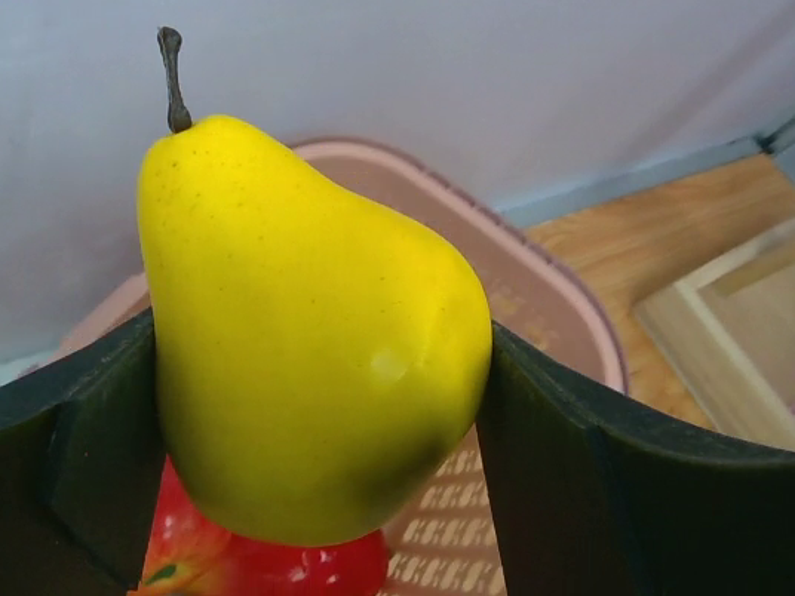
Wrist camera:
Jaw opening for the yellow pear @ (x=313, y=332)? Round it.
Probably around 3 inches.
